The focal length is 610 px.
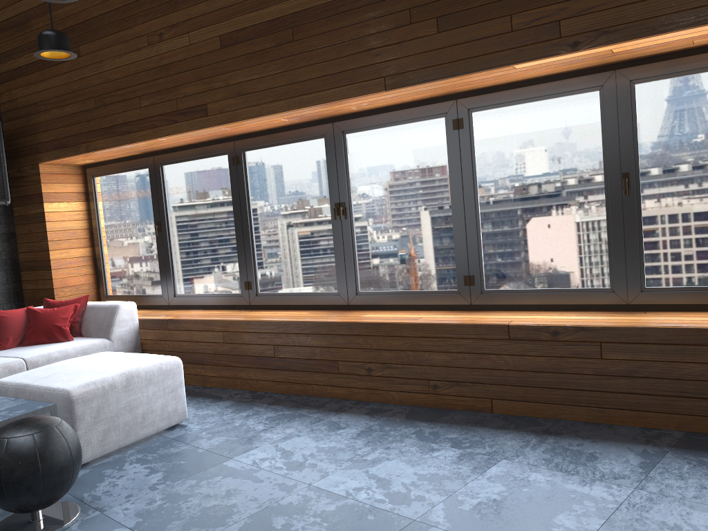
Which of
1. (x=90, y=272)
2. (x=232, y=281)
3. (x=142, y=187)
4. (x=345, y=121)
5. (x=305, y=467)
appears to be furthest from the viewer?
(x=90, y=272)

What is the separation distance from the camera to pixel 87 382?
10.9 feet

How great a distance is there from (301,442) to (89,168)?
12.9 feet

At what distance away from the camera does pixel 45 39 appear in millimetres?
3149

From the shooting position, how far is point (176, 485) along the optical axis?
2.95 m

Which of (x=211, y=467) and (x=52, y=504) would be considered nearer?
(x=52, y=504)

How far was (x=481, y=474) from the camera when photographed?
2773mm

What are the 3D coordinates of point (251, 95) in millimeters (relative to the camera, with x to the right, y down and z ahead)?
(-714, -1176, 4263)

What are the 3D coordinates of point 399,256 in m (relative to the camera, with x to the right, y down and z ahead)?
(0.32, -0.06, 4.33)

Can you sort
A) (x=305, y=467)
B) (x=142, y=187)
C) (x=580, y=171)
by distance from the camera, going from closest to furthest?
(x=305, y=467)
(x=580, y=171)
(x=142, y=187)

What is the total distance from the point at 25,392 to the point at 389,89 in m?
2.71

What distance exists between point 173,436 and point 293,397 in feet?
2.98

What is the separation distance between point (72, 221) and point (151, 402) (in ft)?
9.72

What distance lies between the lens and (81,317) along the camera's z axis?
5.09 meters

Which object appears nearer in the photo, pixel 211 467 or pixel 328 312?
pixel 211 467

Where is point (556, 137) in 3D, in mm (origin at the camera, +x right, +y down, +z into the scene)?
(1224, -762, 3698)

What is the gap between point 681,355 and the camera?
3.05 m

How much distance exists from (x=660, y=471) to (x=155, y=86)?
4205 mm

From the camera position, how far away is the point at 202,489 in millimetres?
2872

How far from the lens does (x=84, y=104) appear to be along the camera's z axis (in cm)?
519

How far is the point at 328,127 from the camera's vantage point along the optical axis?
4499mm

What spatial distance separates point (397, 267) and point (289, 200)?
105 cm
